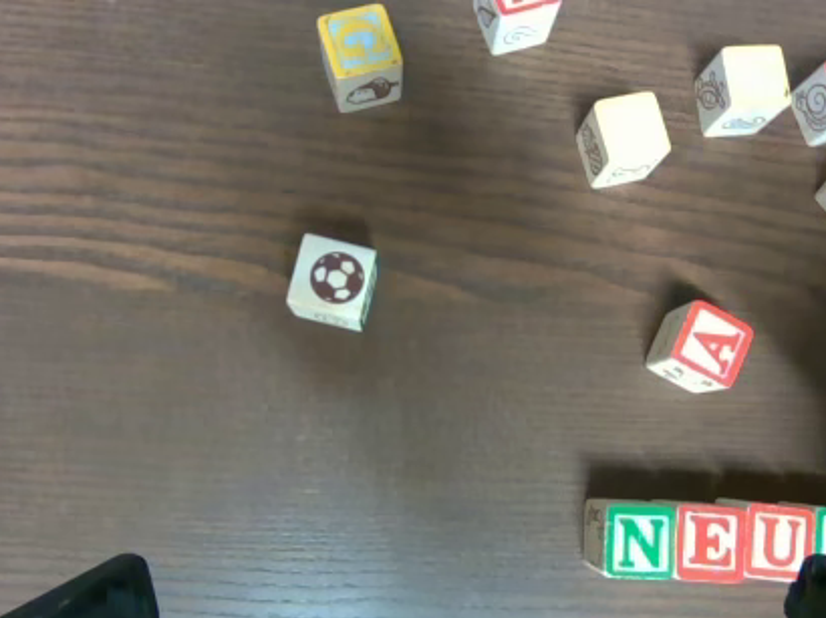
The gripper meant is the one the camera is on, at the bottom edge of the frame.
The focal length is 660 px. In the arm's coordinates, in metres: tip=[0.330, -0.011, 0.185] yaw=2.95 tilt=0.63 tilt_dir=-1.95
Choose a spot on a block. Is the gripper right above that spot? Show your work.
Block: pixel (355, 31)
Going straight down, the gripper lands at: (403, 511)
Offset right in the picture ≈ -0.027 m
Offset up in the picture ≈ 0.203 m
Picture right, in the arm's axes = (cos(yaw), sin(yaw)) = (cos(2.95), sin(2.95)) = (-0.982, 0.190)
Picture up, in the arm's axes = (-sin(yaw), cos(yaw)) = (-0.190, -0.982)
Move = offset right · picture right + offset up · picture up = -0.027 · (-0.982, 0.190) + 0.203 · (-0.190, -0.982) = (-0.012, -0.204) m
Goal = tip + move = (0.330, -0.011) + (-0.012, -0.204) = (0.318, -0.215) m
Length of the move = √((-0.012)² + (-0.204)²) = 0.204 m
Lined up (within 0.02 m)? 0.204 ≥ 0.02, so no
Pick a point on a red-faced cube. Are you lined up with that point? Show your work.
Red-faced cube: pixel (700, 345)
Going straight down, the gripper lands at: (403, 511)
Offset right in the picture ≈ 0.123 m
Offset up in the picture ≈ 0.072 m
Picture right, in the arm's axes = (cos(yaw), sin(yaw)) = (cos(2.95), sin(2.95)) = (-0.982, 0.190)
Picture up, in the arm's axes = (-sin(yaw), cos(yaw)) = (-0.190, -0.982)
Move = offset right · picture right + offset up · picture up = 0.123 · (-0.982, 0.190) + 0.072 · (-0.190, -0.982) = (-0.134, -0.047) m
Goal = tip + move = (0.330, -0.011) + (-0.134, -0.047) = (0.196, -0.058) m
Length of the move = √((-0.134)² + (-0.047)²) = 0.142 m
Lined up (within 0.02 m)? 0.142 ≥ 0.02, so no
